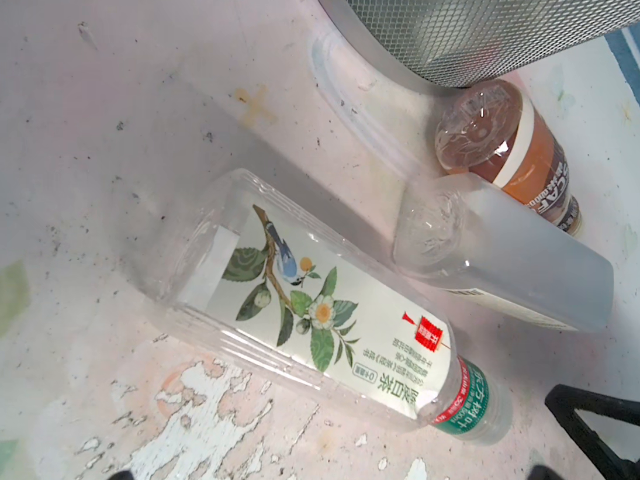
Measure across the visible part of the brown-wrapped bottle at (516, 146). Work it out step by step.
Real span ≈ 9.0 cm
Edge pixels: (445, 110), (569, 173)
Span in pixels = √((569 − 445)² + (173 − 110)²) = 139 px
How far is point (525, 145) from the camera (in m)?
0.223
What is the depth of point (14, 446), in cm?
14.6
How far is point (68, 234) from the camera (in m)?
0.156
